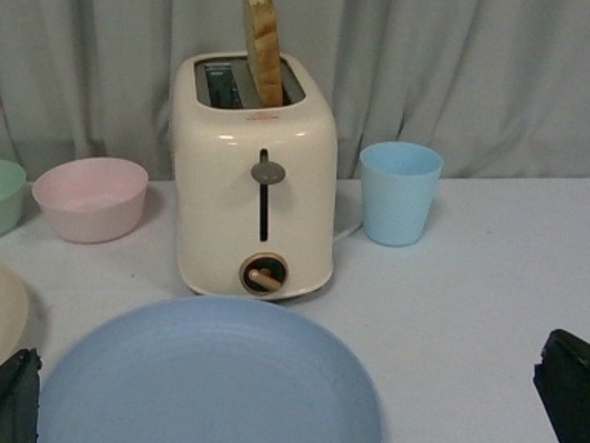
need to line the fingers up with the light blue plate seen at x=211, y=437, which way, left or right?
Left, judging by the image.
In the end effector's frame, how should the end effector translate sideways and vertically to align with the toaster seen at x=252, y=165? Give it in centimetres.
Go 1.9 centimetres right and 12.6 centimetres down.
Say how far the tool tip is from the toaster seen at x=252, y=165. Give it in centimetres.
Estimated at 35.9 centimetres.
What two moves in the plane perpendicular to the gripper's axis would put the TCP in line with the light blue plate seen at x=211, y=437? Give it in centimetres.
You'd move 1.1 centimetres left and 25.7 centimetres down.
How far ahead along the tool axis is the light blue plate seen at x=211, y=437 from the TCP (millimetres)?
198 millimetres more.
